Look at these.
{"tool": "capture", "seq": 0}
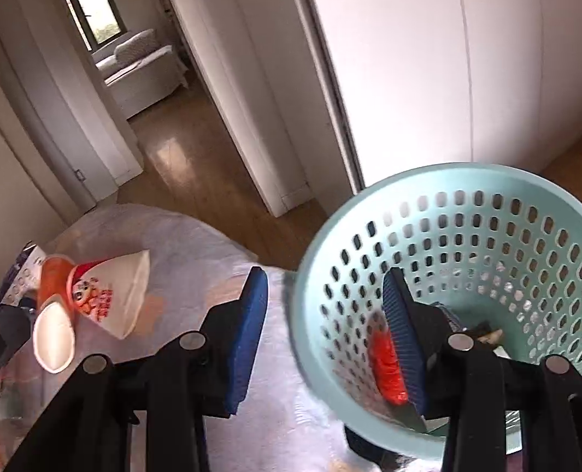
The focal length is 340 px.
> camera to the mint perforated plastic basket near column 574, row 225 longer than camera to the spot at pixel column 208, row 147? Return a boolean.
false
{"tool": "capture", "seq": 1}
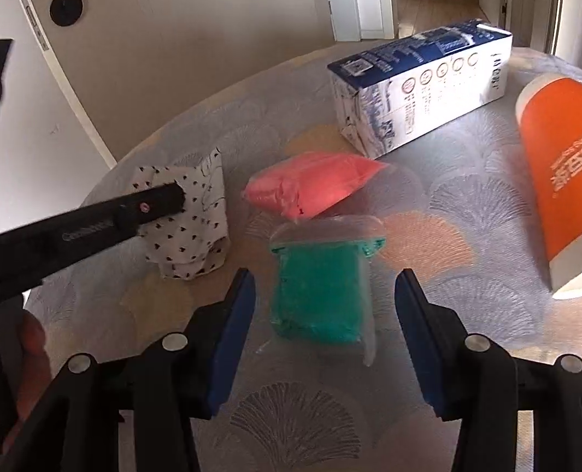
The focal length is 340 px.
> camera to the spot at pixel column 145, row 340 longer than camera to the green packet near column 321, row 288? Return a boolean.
true
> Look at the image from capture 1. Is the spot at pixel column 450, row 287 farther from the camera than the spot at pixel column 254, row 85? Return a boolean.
false
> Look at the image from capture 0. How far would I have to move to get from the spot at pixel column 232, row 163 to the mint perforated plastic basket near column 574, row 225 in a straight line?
My estimate is 1961 millimetres.
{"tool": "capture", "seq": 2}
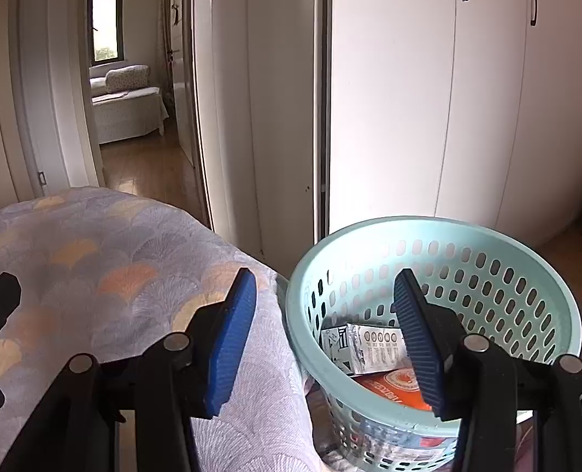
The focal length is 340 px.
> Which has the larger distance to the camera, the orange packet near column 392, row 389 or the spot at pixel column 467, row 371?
The orange packet near column 392, row 389, by depth.
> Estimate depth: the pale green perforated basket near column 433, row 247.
It's about 397 millimetres away.
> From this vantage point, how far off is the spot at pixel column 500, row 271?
346 millimetres from the camera.
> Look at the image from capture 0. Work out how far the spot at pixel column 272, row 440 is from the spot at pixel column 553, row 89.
It comes to 1290 millimetres.
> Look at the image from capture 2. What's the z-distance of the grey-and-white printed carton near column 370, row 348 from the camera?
The camera is 348 millimetres from the grey-and-white printed carton near column 370, row 348.
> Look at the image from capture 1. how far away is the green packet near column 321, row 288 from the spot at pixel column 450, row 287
Looks like 62 millimetres.
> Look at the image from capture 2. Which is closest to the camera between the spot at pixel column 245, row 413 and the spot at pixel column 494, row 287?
Should be the spot at pixel column 245, row 413.
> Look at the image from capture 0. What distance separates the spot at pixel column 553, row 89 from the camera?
830 millimetres.
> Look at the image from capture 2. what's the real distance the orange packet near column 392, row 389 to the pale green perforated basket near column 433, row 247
Somewhere around 183 millimetres.
